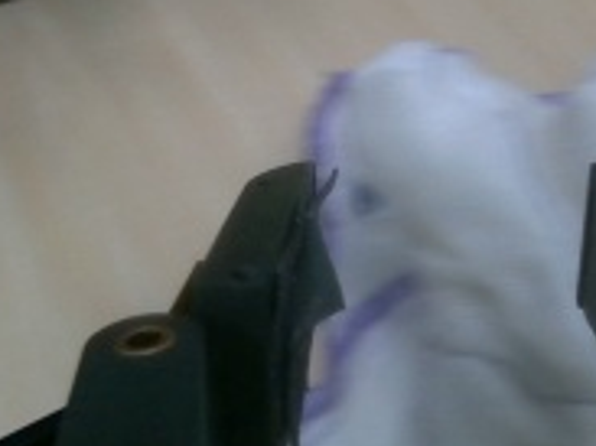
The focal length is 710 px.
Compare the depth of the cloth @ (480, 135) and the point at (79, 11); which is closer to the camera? the cloth @ (480, 135)
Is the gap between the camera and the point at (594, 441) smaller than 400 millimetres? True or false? true
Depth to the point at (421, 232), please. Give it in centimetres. ~18.4 centimetres
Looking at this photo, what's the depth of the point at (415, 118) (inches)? ~7.3 inches
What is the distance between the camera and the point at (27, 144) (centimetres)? ~23.5 centimetres
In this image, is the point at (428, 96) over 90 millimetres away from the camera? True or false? true
